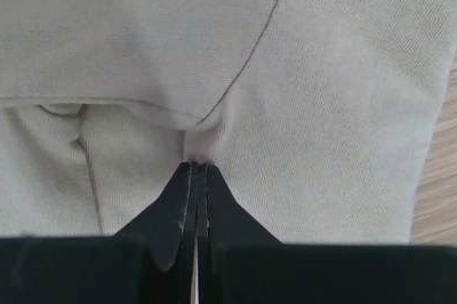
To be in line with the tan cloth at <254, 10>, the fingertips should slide 17 millimetres to the right.
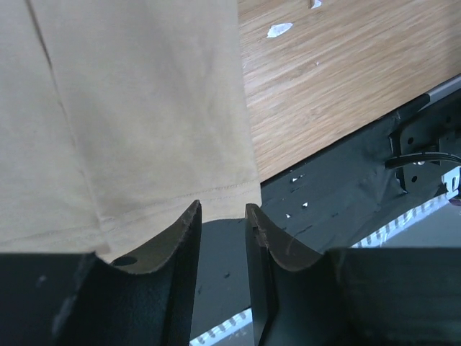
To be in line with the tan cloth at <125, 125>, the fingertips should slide 61 millimetres to the left.
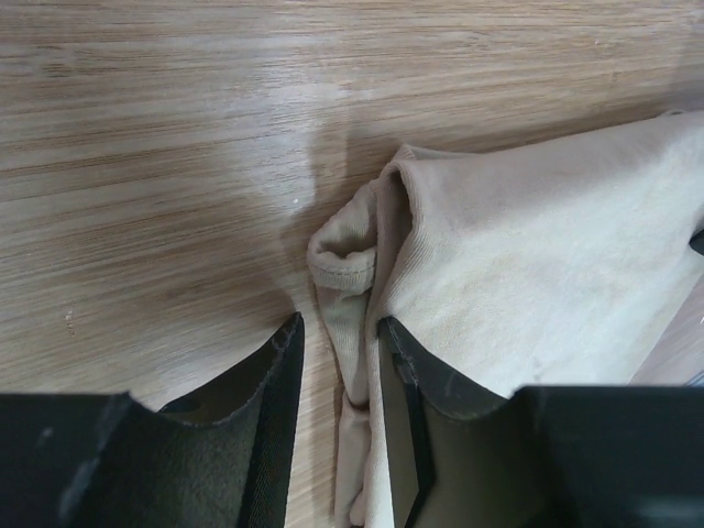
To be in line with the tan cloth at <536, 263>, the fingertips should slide 77 millimetres to the right.
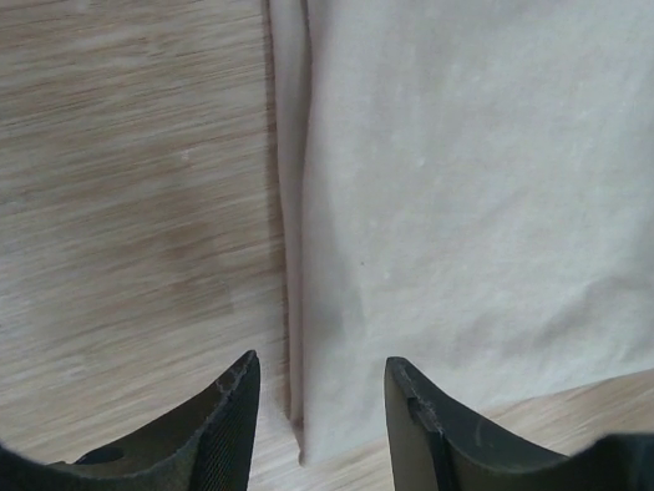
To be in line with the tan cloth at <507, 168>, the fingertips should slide 68 millimetres to the right.
